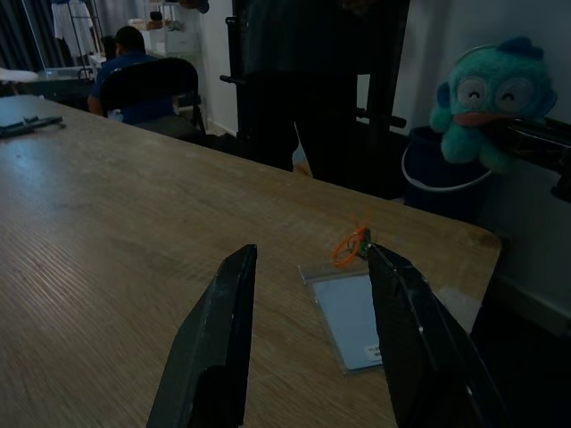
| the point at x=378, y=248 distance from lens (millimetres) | 107 |
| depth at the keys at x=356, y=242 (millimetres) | 354 |
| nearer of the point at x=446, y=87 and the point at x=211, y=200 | point at x=446, y=87 |
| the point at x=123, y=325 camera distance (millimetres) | 263 |
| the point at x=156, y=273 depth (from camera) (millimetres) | 314 |
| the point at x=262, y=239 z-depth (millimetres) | 363 |
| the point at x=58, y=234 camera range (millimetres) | 367 |
